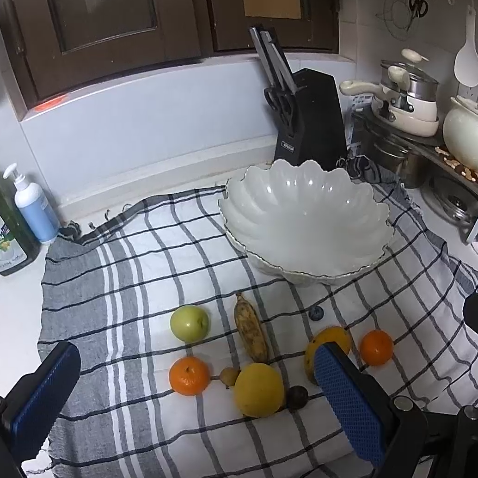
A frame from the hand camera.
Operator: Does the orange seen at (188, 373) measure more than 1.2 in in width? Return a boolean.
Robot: True
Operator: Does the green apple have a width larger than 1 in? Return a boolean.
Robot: True
